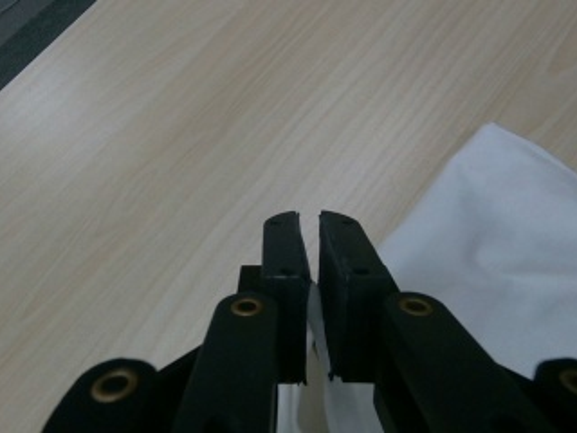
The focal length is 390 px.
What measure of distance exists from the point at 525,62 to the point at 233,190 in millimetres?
227

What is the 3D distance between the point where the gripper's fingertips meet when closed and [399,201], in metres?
0.161

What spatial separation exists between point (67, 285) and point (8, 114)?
0.165 m

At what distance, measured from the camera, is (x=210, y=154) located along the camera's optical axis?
28.6cm

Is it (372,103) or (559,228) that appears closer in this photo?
(559,228)

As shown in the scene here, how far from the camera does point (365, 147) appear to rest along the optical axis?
0.274 metres

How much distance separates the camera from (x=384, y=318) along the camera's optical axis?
0.070 meters

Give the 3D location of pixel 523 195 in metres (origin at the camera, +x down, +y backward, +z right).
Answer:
(-0.013, -0.249, 0.148)

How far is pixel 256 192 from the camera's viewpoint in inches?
10.73

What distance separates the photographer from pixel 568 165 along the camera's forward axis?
10.01 inches

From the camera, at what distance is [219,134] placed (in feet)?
0.953

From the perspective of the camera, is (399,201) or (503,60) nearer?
(399,201)

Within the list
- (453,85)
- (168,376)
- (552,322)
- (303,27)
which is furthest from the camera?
(303,27)

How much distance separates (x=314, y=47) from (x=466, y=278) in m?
0.202

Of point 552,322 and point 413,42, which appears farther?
point 413,42

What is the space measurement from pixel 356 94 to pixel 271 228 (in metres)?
0.214

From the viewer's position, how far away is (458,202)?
0.819 feet

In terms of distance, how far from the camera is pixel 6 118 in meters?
0.318

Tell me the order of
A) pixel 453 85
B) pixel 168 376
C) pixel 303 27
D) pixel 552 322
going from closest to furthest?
pixel 168 376 → pixel 552 322 → pixel 453 85 → pixel 303 27

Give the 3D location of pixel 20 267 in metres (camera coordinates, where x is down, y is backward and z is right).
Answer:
(0.037, -0.274, -0.192)

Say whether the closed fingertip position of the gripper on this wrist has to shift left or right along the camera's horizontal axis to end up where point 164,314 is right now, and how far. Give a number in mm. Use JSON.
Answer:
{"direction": "left", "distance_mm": 87}

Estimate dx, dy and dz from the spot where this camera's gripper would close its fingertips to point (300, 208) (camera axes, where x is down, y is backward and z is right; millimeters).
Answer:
(-13, -152, 1)

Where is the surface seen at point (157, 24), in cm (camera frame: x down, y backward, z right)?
(-16.5, -33.1, -11.2)

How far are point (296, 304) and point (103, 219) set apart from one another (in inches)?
9.50

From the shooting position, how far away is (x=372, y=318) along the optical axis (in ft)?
0.255

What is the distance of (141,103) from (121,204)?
0.279ft

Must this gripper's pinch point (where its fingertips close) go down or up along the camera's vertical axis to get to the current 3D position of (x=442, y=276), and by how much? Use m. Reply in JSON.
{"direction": "down", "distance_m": 0.029}
